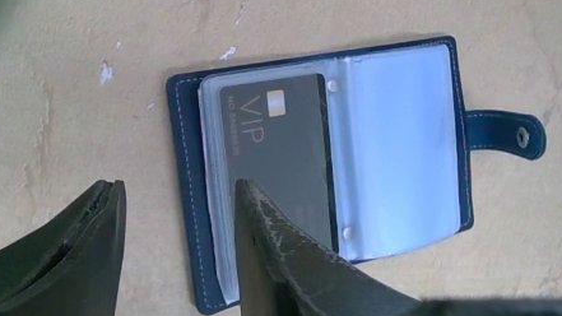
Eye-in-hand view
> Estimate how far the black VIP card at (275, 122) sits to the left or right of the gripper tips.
The lateral offset of the black VIP card at (275, 122) from the gripper fingertips is 3.7 centimetres to the right.
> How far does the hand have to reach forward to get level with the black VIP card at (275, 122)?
The remaining forward travel before the fingers are even with the black VIP card at (275, 122) is 7.0 centimetres.
